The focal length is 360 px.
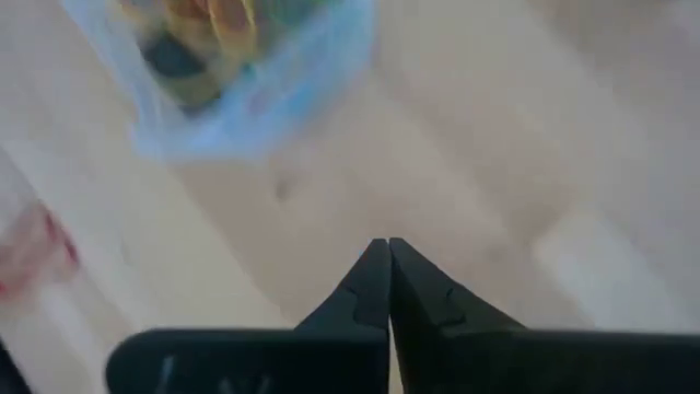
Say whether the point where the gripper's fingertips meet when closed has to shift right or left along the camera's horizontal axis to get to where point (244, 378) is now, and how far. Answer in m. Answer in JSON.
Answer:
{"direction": "left", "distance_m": 0.021}

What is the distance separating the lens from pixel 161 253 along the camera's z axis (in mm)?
240

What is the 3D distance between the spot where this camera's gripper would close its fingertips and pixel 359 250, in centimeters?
10.9

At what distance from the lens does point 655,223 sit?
0.620 ft

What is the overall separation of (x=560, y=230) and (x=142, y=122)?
276 mm

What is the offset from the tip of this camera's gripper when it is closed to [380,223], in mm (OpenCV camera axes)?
(9, -2, 106)

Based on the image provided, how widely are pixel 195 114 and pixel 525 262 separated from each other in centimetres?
22.5

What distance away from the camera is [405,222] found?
0.212 m

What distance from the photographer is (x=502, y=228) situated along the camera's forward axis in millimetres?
203

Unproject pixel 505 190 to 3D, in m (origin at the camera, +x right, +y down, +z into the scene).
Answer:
(0.091, -0.003, 0.203)

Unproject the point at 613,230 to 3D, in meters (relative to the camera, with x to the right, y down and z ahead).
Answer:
(0.145, 0.019, 0.192)

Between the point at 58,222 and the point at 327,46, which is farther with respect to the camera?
the point at 58,222

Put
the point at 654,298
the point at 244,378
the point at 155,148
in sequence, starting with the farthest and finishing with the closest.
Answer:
1. the point at 155,148
2. the point at 654,298
3. the point at 244,378

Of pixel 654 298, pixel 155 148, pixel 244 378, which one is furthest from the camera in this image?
pixel 155 148

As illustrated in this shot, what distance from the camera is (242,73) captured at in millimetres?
212

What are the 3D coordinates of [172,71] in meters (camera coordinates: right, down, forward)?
(-0.103, -0.073, 0.207)

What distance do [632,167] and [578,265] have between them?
61 mm

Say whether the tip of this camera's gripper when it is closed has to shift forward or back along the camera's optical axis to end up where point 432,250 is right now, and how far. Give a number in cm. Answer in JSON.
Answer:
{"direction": "forward", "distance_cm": 10.0}

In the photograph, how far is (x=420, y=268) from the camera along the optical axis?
8.1 cm

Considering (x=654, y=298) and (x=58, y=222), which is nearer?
(x=654, y=298)

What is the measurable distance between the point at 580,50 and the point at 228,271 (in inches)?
9.85

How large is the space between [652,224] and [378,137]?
15.7 cm

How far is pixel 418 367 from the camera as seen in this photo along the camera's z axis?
0.069 metres

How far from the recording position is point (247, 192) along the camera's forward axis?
0.230 m

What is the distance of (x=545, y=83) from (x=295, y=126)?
0.492ft

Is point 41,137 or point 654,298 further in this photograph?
point 41,137

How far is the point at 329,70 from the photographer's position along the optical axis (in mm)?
218
